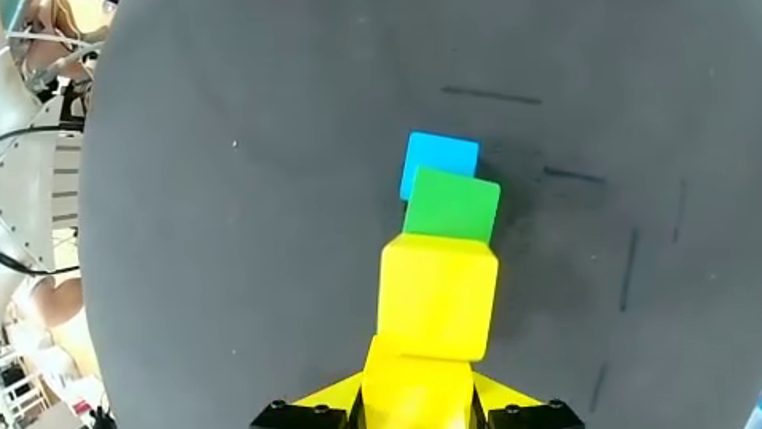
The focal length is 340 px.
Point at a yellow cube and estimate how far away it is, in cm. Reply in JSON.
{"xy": [439, 281], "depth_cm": 8.7}
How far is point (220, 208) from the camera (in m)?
0.179
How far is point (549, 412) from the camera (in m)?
0.072
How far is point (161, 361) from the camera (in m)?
0.206
